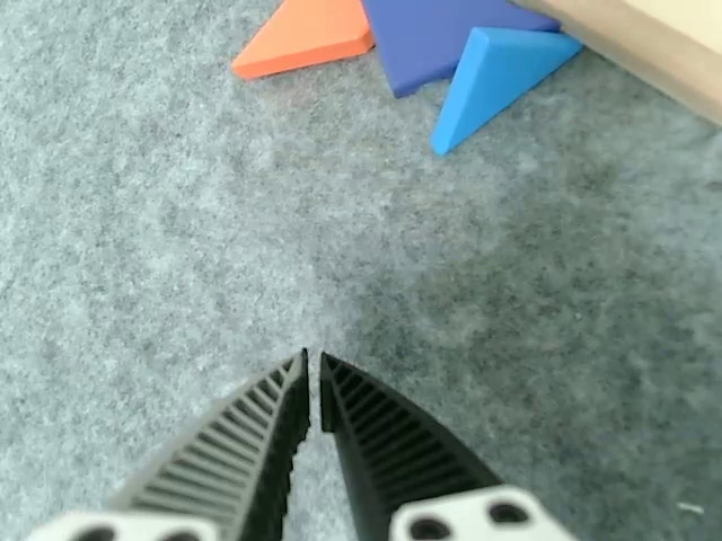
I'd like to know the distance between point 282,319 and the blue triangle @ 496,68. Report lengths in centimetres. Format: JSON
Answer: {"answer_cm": 8.3}
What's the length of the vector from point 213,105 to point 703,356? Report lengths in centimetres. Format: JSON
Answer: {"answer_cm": 14.7}
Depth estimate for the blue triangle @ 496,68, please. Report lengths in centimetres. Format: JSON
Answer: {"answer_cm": 11.3}
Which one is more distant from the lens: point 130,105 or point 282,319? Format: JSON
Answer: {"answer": "point 130,105"}
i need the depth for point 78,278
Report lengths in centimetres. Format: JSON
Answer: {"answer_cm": 17.4}
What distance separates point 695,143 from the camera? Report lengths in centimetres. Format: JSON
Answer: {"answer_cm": 11.1}
